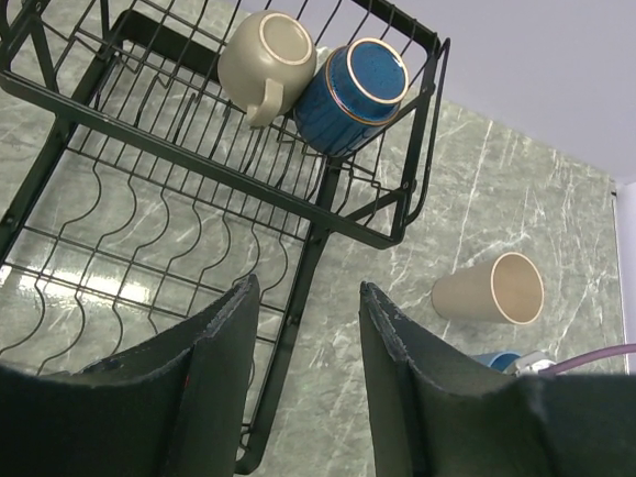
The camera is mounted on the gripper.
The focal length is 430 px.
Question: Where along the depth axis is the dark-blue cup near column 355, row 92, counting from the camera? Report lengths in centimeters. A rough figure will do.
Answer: About 29 cm.

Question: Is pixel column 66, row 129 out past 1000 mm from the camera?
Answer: Nope.

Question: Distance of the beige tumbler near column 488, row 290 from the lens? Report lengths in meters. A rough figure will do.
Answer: About 0.50 m.

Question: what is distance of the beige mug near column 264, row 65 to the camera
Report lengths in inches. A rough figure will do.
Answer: About 11 in.

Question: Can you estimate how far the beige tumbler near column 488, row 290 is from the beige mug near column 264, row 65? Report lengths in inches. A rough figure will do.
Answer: About 14 in.

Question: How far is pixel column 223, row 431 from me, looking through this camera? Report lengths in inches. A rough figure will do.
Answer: About 4 in.

